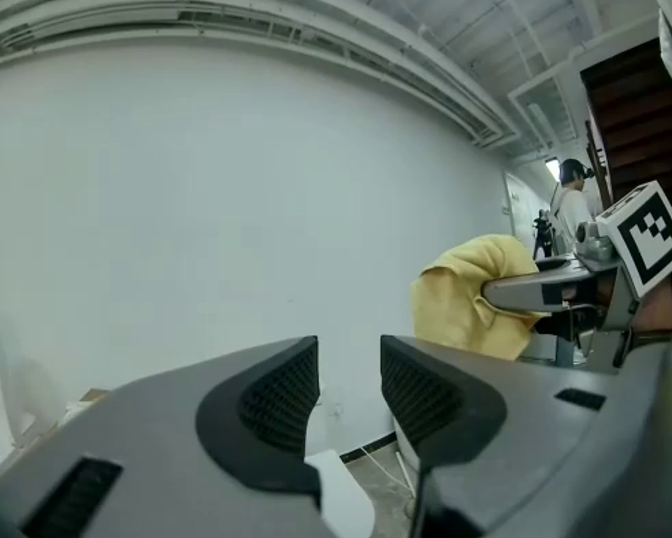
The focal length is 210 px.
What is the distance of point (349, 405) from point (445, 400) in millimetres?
1294

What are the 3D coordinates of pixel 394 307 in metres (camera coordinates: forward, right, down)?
(1.260, 0.362, 0.244)

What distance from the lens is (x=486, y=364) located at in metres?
0.072

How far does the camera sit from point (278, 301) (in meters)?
0.975

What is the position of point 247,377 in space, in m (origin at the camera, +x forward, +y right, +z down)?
(0.075, -0.035, 0.043)

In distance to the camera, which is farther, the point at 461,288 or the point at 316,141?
the point at 316,141

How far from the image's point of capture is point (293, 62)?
3.185 feet

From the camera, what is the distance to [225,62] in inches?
31.30

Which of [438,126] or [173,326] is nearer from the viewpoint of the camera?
[173,326]

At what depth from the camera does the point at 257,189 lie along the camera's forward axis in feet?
3.053

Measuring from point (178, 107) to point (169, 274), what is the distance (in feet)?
2.784

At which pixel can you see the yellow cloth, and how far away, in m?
[475, 293], 0.174 m

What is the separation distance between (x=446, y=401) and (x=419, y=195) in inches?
61.38

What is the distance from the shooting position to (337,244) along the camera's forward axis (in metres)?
1.104

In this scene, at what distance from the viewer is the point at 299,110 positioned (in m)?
1.004

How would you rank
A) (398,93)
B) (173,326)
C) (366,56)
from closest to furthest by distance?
(173,326) < (366,56) < (398,93)

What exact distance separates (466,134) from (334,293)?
2328 mm

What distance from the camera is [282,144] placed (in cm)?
97.3
